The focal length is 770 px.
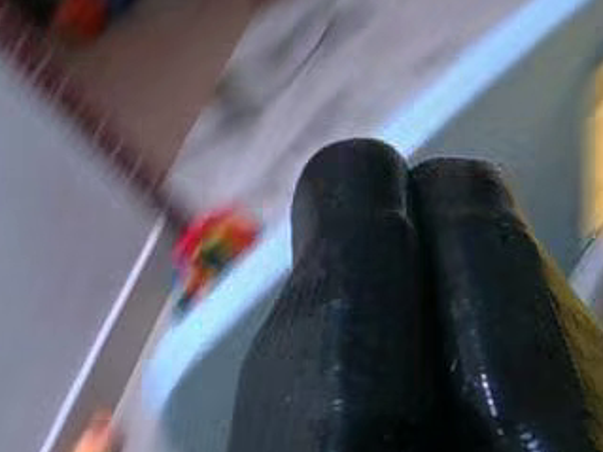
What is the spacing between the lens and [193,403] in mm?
290

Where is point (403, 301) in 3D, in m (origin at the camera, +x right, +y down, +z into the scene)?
(0.009, 0.006, 0.065)

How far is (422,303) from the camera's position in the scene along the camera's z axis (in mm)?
68

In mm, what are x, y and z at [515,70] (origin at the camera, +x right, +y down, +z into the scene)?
(83, -60, 290)

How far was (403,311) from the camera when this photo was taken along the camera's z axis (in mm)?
65

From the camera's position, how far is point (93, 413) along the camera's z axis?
126.1 centimetres

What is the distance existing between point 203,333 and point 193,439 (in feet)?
0.13

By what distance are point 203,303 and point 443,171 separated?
225mm

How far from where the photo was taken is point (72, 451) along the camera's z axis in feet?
4.01

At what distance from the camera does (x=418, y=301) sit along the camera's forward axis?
0.07 metres

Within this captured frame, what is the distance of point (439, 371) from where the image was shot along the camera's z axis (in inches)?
2.53

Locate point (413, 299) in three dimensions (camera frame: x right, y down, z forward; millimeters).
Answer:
(10, 6, 66)

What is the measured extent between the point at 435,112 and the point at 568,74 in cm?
5.8

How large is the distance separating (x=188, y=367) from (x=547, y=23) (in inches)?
7.49

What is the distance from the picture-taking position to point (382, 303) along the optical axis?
64 mm

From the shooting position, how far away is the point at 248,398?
0.07 metres
